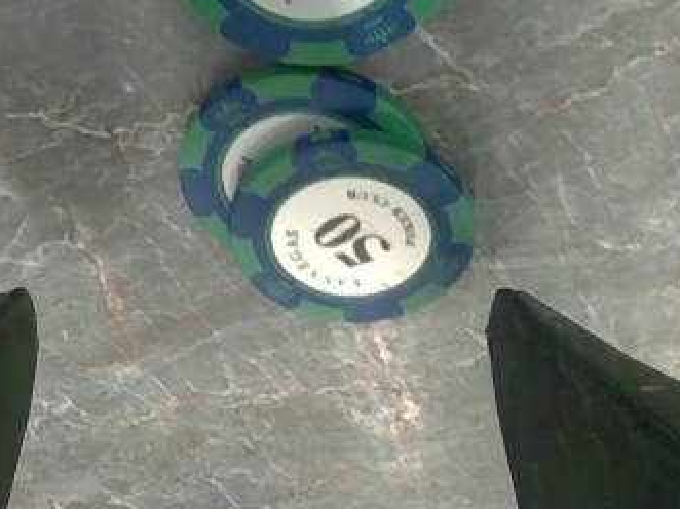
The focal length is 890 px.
please estimate depth for the spot at pixel column 173, row 109
A) 136mm
B) 79mm
C) 233mm
A
What's the depth to the spot at pixel column 204, row 249?
A) 157mm
B) 69mm
C) 235mm
D) 104mm
A
Determine the distance from the spot at pixel column 173, row 109 to the spot at pixel column 229, row 81. (Unit: mm)
11mm
At what distance from the camera does the spot at pixel column 229, row 81 appear?
A) 132mm
B) 30mm
C) 14mm
D) 63mm
A
What is the distance between the spot at pixel column 204, row 249 and the spot at pixel column 524, row 419, measured point to point?
A) 288mm
B) 134mm
C) 622mm
D) 62mm
D
How far is the spot at pixel column 524, row 419 from where the picture was taken?
A) 61mm
B) 89mm
C) 42mm
D) 129mm
D
What is the Euclidean distance between the spot at pixel column 424, row 208 and the spot at pixel column 81, row 259?
A) 126mm
B) 249mm
C) 494mm
D) 63mm
D
